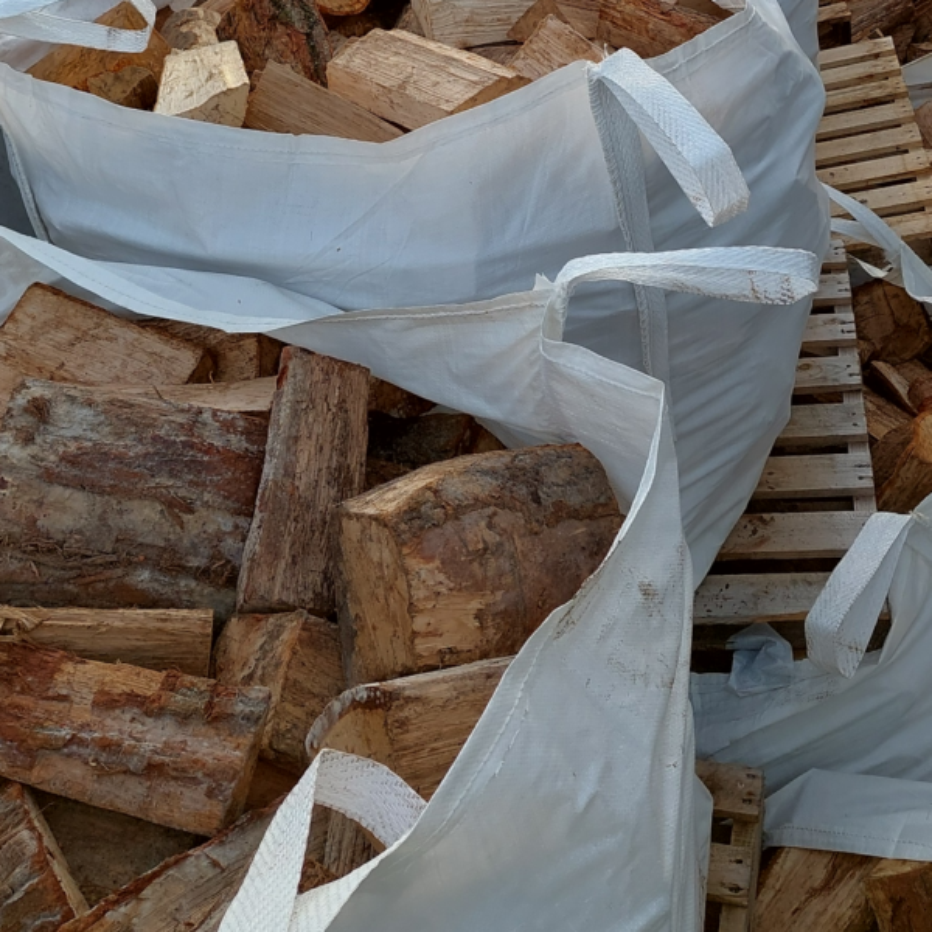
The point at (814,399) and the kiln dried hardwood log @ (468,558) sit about 2.8 ft from each other.
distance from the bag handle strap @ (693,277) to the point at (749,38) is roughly 1.5 ft
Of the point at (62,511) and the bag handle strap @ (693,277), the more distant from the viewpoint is the point at (62,511).
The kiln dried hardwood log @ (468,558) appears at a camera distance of 4.8 ft.
